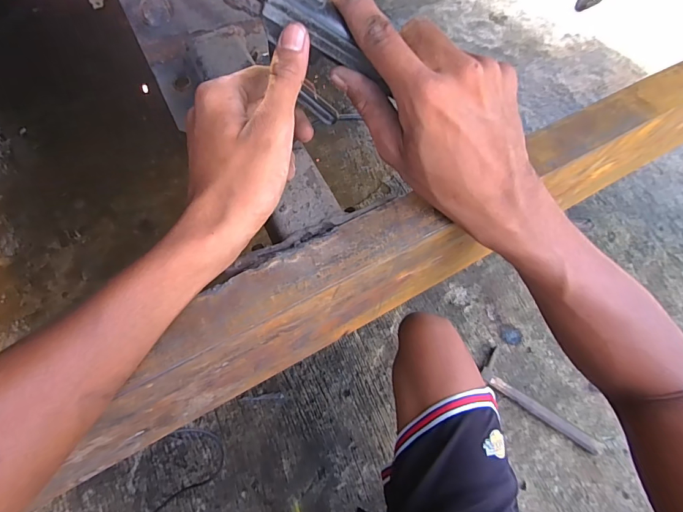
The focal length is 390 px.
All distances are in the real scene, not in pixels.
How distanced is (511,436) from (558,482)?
4.71 inches

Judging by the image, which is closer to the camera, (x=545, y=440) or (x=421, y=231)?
(x=421, y=231)

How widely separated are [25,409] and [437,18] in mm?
1785

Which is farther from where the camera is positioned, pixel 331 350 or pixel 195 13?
pixel 331 350

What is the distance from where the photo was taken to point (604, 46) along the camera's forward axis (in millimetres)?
1561

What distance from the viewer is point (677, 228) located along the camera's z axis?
1.236 meters

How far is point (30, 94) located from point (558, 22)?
1960 millimetres

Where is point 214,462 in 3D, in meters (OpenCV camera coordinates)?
(-0.277, 0.442, 0.810)

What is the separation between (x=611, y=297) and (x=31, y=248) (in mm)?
1225

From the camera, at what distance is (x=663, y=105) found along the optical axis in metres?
0.352

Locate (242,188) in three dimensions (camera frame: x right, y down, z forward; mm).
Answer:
(-56, -38, 212)

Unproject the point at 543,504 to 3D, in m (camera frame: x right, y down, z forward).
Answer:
(0.417, 0.525, 0.872)

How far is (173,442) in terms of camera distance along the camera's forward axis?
812 millimetres

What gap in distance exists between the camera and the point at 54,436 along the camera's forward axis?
167 mm

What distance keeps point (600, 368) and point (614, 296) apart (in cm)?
7.4

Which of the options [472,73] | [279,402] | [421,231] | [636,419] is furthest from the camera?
[279,402]

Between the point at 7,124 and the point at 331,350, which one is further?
the point at 7,124

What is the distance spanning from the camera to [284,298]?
0.799ft

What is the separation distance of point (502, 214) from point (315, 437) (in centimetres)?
75.6

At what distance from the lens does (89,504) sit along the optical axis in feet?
2.427

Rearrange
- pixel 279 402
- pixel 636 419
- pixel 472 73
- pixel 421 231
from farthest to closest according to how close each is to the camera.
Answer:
pixel 279 402 → pixel 636 419 → pixel 421 231 → pixel 472 73

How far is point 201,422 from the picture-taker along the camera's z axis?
32.99 inches

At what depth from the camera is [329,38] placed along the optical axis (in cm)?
23.2
